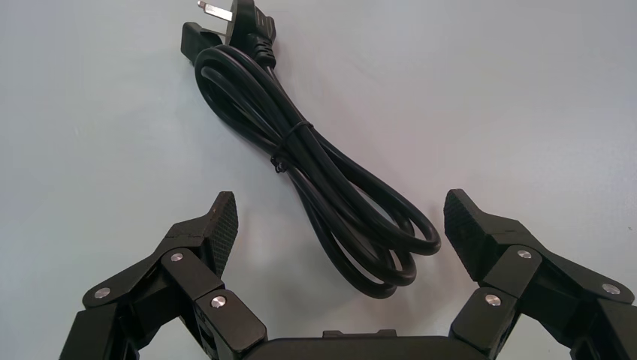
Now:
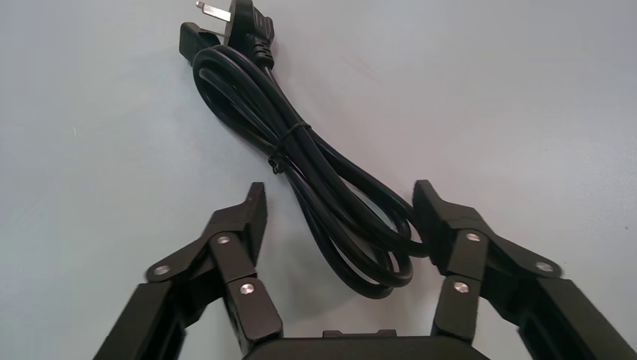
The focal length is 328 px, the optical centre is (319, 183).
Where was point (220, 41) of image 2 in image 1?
[222, 41]
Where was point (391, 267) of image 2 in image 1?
[393, 265]
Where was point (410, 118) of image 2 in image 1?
[412, 117]
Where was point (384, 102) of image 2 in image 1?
[386, 101]
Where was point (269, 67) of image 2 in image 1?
[271, 67]
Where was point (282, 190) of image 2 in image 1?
[283, 189]
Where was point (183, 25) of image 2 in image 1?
[185, 24]
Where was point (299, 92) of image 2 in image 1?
[301, 91]
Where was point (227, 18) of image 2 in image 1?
[228, 17]
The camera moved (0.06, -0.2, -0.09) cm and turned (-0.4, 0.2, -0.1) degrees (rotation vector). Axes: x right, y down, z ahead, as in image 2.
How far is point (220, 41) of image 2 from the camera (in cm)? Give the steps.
Same point in image 1: (222, 41)
Lens distortion: small
Without the rotation = (222, 41) rotated by (0.4, -0.2, 0.1) degrees = (221, 38)
Shift in y = 38 - 41 = -3 px, too small to triangulate
Estimated depth ≈ 24.3 cm
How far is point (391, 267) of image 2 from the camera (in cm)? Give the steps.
Same point in image 1: (393, 265)
Lens distortion: small
Without the rotation = (393, 265) rotated by (0.4, -0.2, 0.1) degrees = (392, 263)
Shift in y = 263 - 267 = -4 px, too small to triangulate
Estimated depth ≈ 16.2 cm
